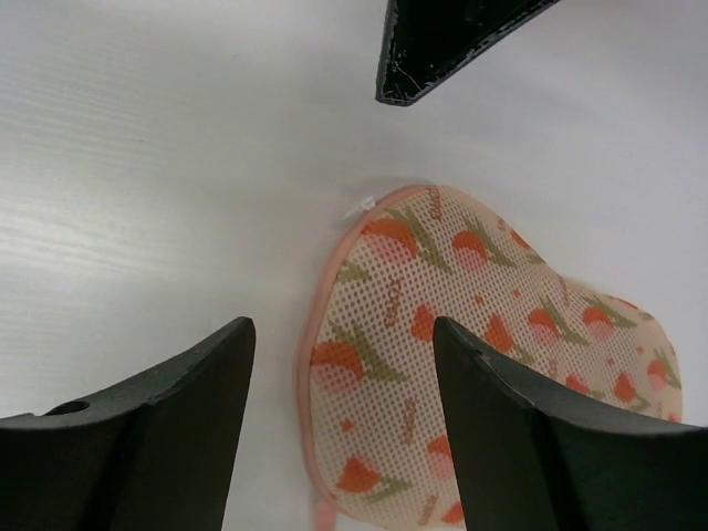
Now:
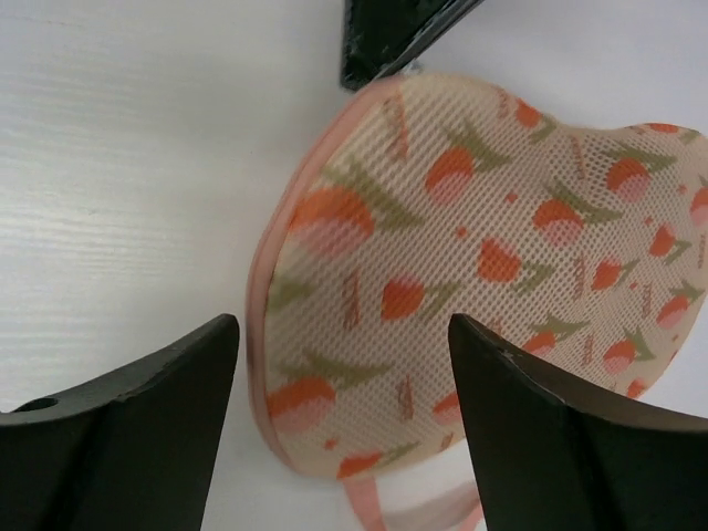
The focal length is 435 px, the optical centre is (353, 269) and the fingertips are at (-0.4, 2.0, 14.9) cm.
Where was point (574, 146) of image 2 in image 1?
[562, 282]
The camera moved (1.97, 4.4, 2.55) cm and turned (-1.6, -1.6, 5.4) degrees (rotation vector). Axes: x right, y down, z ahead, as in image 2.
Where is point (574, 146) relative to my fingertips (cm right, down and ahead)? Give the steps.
In image 1: (562, 282)
Lens distortion: small
Without the rotation = (562, 282) rotated by (1.6, 1.6, -5.4) degrees = (577, 249)
Shift in y = 249 - 146 = 103 px
Pixels from centre = 249 - 269 = -20 px
Depth = (focal length × move down - pixels from centre × move ahead) / shift = (435 × 4.4 - (-20) × 2.55) / 103 = (1914 - (-51)) / 103 = 1965 / 103 = 19.1 cm
Right of the camera ≈ 9.9 cm
Down from the camera ≈ -5.4 cm
Offset = (right, down, depth) - fingertips = (9.9, -5.4, 19.1) - (-0.4, 2.0, 14.9) = (10.3, -7.4, 4.2) cm
If I closed now, would that point be between the fingertips? no
